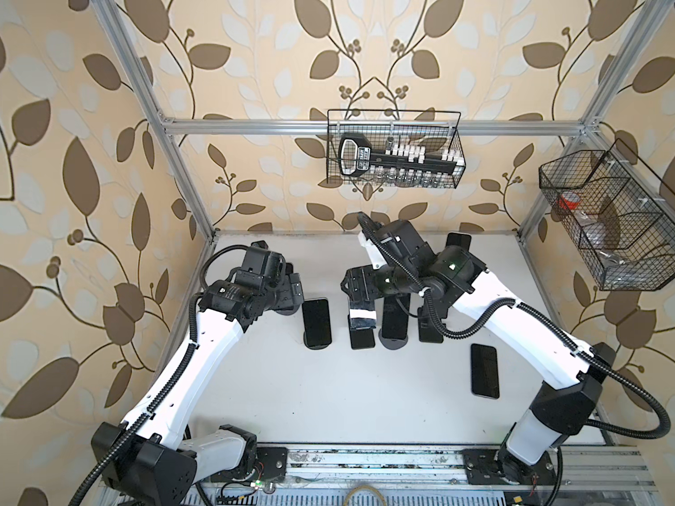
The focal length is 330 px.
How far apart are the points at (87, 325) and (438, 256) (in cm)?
73.0
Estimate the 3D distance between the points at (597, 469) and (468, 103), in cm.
95.2
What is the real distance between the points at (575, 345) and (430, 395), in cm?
49.5
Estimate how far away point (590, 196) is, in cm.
88.5
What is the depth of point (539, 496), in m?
0.722
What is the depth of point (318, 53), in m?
0.814
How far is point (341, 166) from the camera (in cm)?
89.2
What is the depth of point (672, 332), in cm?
69.6
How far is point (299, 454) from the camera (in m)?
0.774
